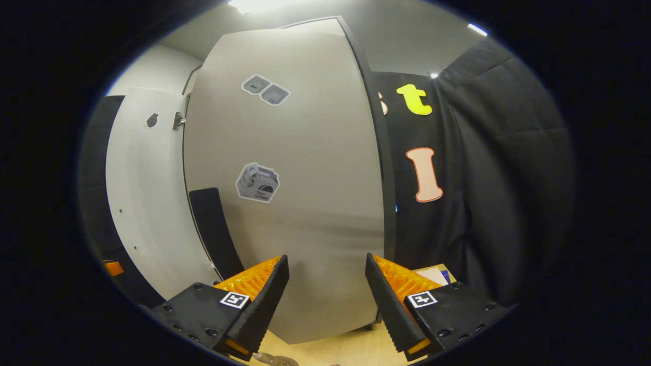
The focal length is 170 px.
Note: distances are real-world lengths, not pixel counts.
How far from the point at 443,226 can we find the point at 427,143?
51.8 cm

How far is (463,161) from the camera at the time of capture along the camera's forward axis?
0.66m

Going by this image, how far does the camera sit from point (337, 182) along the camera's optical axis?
229mm

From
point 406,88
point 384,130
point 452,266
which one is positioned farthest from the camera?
point 406,88

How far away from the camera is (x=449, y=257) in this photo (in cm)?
68.0

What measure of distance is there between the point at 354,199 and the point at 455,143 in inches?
35.03

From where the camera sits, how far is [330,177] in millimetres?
228

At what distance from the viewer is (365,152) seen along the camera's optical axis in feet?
0.74

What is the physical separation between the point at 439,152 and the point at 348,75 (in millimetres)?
788

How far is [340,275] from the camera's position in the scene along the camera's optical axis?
24.4cm

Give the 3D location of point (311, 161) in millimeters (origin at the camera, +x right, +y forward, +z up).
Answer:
(-20, 225, 33)

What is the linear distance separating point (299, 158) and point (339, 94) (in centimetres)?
12.5

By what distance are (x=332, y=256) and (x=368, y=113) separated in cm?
25.3

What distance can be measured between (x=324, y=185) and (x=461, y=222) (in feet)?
2.91

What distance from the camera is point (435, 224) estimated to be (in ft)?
2.33

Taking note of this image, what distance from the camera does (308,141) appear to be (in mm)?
222

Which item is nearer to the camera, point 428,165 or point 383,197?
point 383,197

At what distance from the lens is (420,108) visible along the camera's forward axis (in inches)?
30.35

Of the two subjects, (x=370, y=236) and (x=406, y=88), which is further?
(x=406, y=88)

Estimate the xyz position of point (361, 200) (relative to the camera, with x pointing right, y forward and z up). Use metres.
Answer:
(0.051, 0.232, -0.028)

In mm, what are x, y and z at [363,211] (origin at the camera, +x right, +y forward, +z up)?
(55, 234, -47)

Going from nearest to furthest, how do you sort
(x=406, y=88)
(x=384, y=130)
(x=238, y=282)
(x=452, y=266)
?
(x=238, y=282)
(x=384, y=130)
(x=452, y=266)
(x=406, y=88)

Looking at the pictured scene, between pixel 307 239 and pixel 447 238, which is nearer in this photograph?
pixel 307 239
